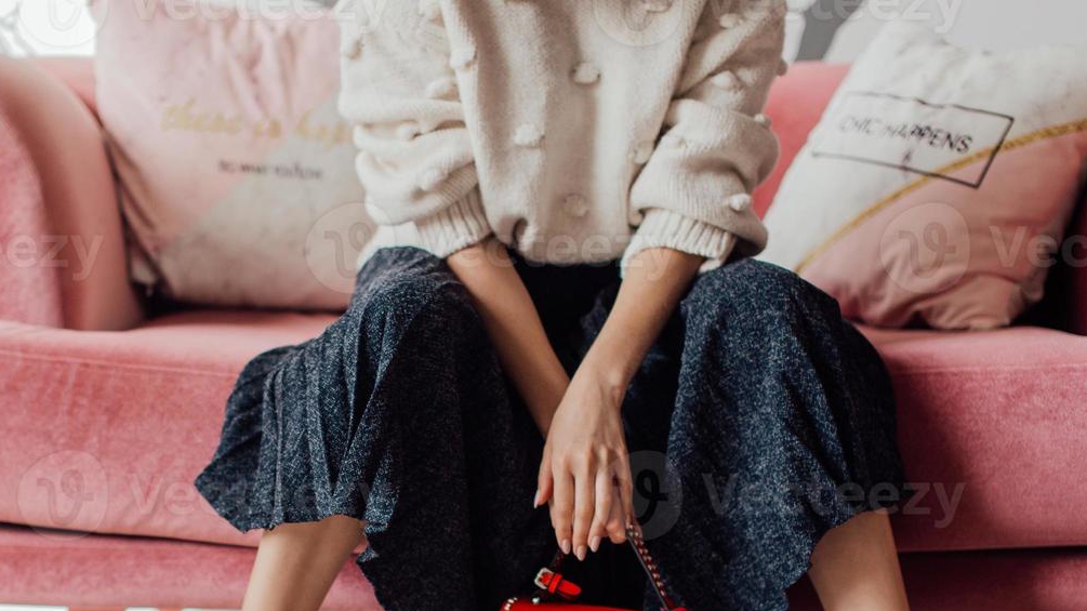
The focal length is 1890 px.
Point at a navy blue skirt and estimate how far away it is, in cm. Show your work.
Pixel: (473, 449)
Opposite edges: (215, 453), (892, 443)
Size in pixels = sqrt((892 - 215)**2 + (453 - 443)**2) = 677 px
Actual size ~ 63.1 cm
Depth = focal length * actual size / size in pixels = 1890 * 63.1 / 677 = 176.2 cm
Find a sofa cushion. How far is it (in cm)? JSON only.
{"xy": [50, 415], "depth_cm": 188.4}
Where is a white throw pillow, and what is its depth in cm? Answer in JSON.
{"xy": [946, 176], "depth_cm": 217.9}
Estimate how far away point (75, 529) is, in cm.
192.0
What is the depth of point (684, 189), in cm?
184.2
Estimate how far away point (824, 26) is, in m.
2.557
